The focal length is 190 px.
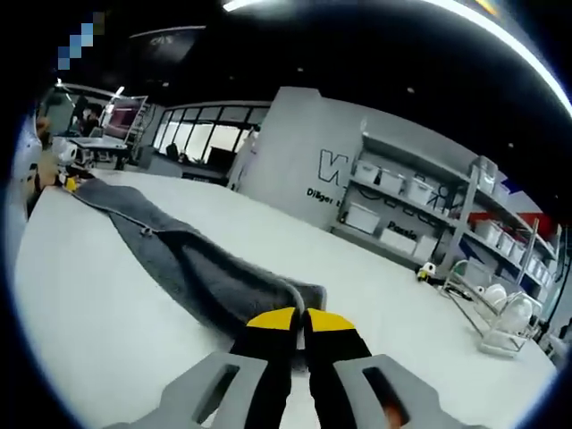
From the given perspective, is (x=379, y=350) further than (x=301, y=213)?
No

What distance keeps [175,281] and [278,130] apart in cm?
310.2

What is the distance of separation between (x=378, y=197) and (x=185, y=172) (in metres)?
2.687

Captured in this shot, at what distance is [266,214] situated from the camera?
92.7 centimetres

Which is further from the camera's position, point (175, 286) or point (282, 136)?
point (282, 136)

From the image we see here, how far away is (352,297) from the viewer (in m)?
0.383

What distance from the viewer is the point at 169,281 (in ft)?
0.679

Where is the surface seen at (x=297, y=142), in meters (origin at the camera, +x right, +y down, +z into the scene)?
(0.005, -1.284, 2.814)

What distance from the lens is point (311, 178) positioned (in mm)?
2825

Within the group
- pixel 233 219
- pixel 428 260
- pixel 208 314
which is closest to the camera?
pixel 208 314

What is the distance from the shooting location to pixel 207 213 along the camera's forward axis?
1.923ft

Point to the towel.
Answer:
(179, 259)

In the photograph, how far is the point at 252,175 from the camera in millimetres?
3039

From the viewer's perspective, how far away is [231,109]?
4.011 metres

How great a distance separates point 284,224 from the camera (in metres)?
0.845

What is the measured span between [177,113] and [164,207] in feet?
23.549

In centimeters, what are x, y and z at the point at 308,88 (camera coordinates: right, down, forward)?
(20.2, -229.0, 262.9)

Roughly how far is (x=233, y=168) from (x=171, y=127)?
5013 millimetres
